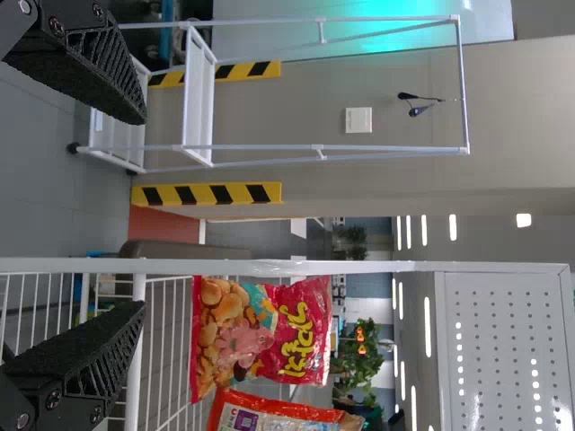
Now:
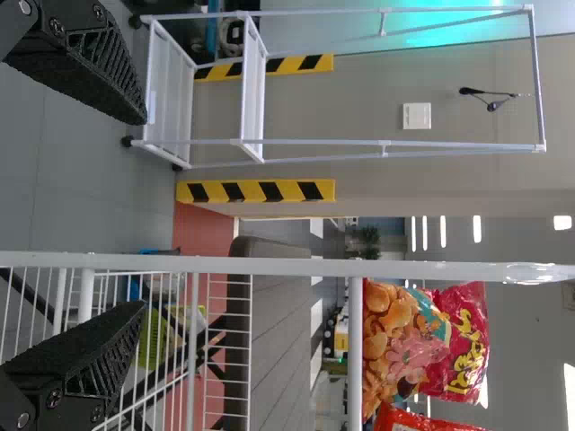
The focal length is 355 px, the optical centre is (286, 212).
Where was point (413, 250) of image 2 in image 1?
[399, 249]
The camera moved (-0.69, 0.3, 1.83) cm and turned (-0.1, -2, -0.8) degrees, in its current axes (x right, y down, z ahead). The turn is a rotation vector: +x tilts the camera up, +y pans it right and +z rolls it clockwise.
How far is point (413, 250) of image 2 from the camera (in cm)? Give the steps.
In image 1: (399, 249)
Lens distortion: small
With the camera's turn undone = (399, 249) rotated by (0.1, 2, 0.8) degrees = (412, 250)
Shift in x = 412 - 413 = -1 px, too small to triangulate
Depth: about 801.5 cm
